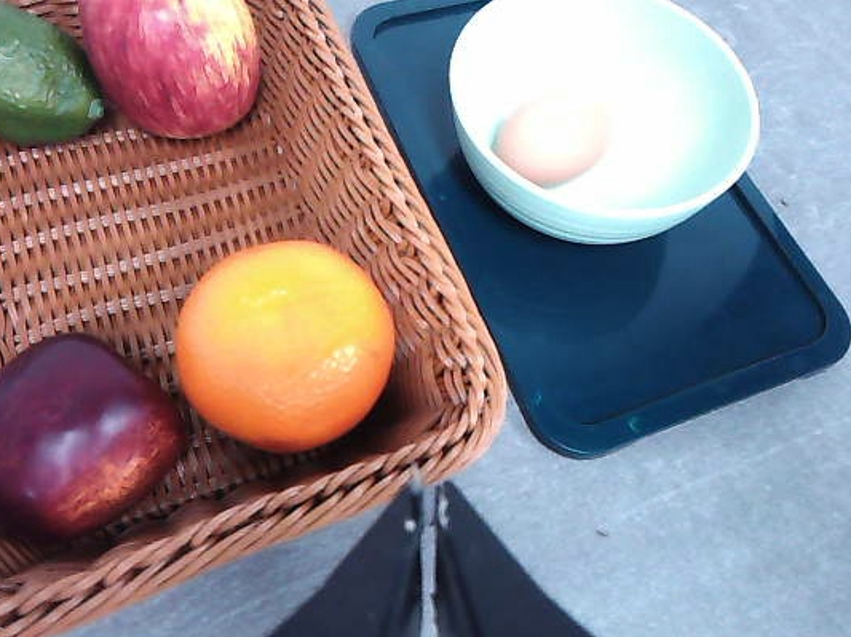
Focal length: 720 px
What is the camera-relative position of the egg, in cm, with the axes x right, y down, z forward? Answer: (6.1, -9.9, 37.1)
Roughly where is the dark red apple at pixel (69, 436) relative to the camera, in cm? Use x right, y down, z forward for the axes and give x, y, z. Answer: (-11.1, 3.2, 22.1)
